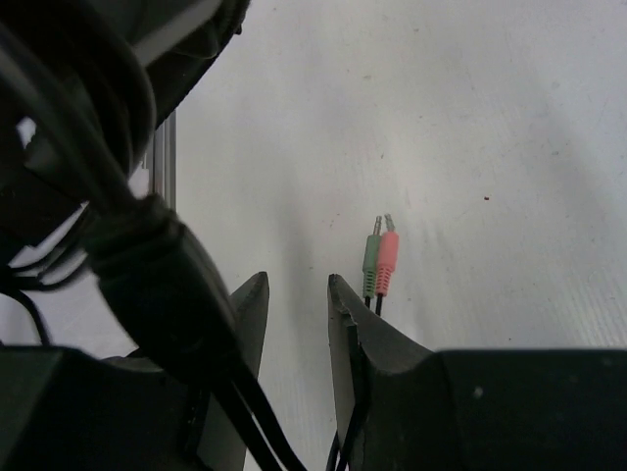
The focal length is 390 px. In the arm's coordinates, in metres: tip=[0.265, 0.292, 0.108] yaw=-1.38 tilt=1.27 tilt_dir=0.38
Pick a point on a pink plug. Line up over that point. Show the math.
Pink plug: pixel (388, 249)
Going straight down, the gripper lands at: (384, 313)
Gap right in the image: about 0.010 m
Gap up in the image: about 0.035 m
Image right, in the arm's axes = (cos(yaw), sin(yaw)) = (cos(-1.38), sin(-1.38)) = (0.190, -0.982)
Image up, in the arm's axes = (-sin(yaw), cos(yaw)) = (0.982, 0.190)
Move = gap right * image right + gap up * image up = 0.010 * (0.190, -0.982) + 0.035 * (0.982, 0.190) = (0.036, -0.003) m
New position = tip + move = (0.265, 0.292) + (0.036, -0.003) = (0.301, 0.289) m
Length of the move = sqrt(0.036^2 + (-0.003)^2) = 0.036 m
Lined up before the move (within 0.02 m)? 0.036 >= 0.02, so no
